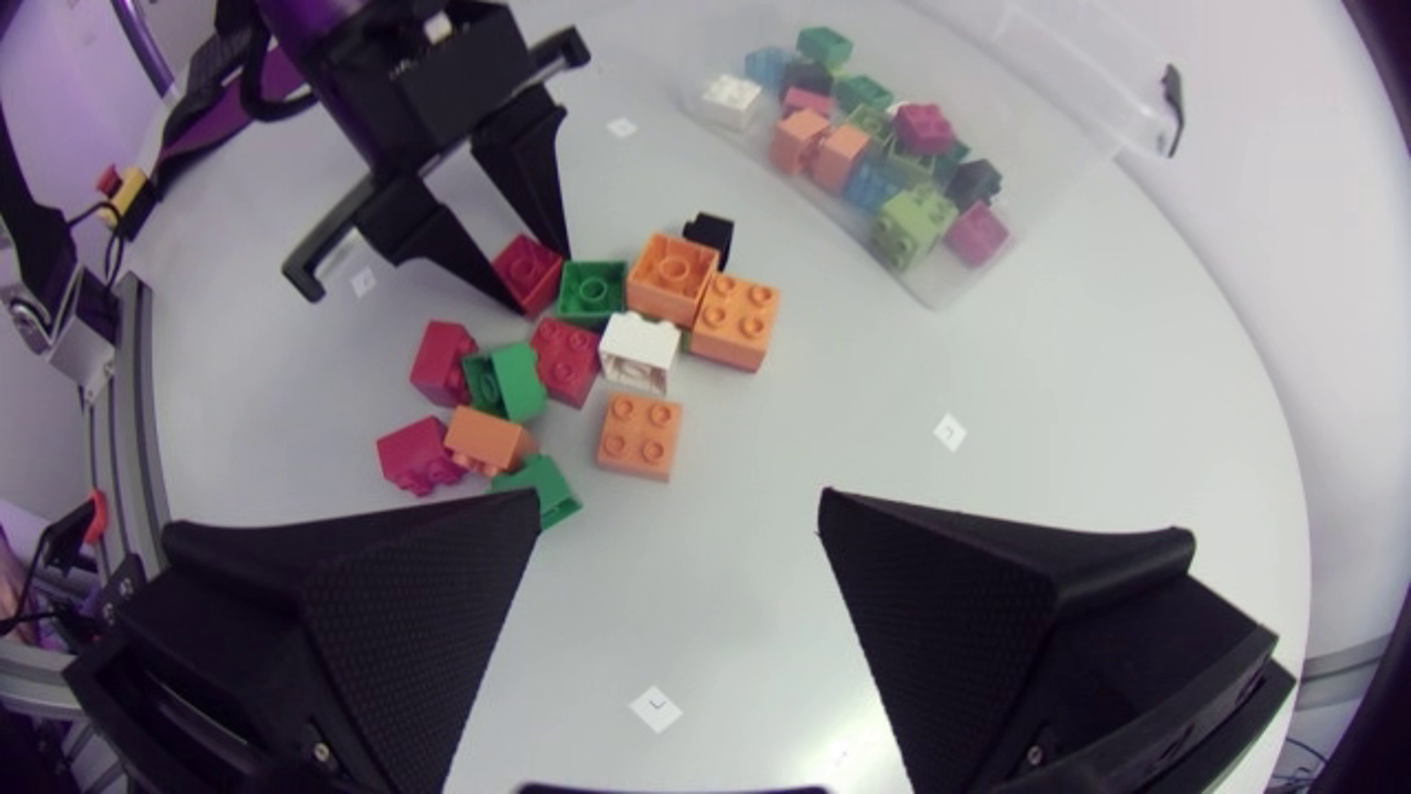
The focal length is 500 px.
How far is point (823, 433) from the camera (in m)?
0.233
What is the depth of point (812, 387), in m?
0.243
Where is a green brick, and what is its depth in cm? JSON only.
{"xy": [596, 279], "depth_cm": 23.8}
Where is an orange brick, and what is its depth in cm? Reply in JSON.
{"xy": [633, 444], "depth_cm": 20.8}
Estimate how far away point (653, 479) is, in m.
0.218
